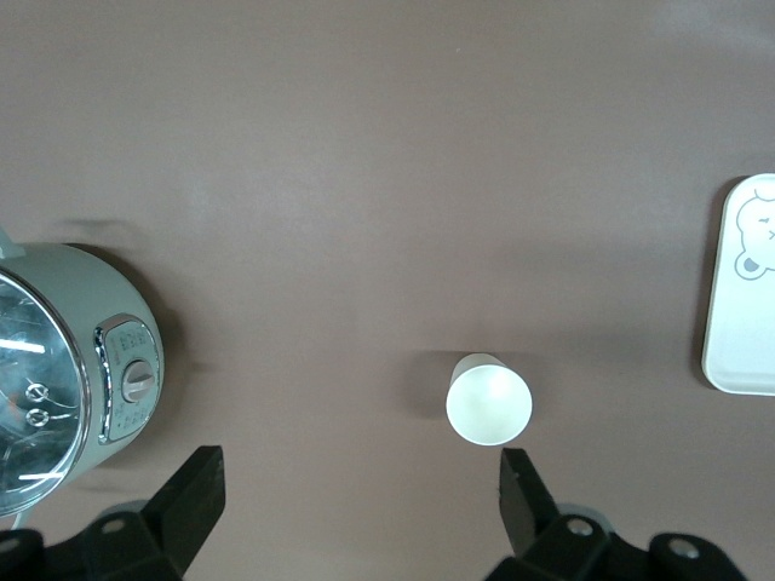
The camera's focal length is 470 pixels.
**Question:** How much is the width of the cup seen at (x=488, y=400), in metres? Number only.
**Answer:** 0.081

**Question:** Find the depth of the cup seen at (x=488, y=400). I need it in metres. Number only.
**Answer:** 0.423

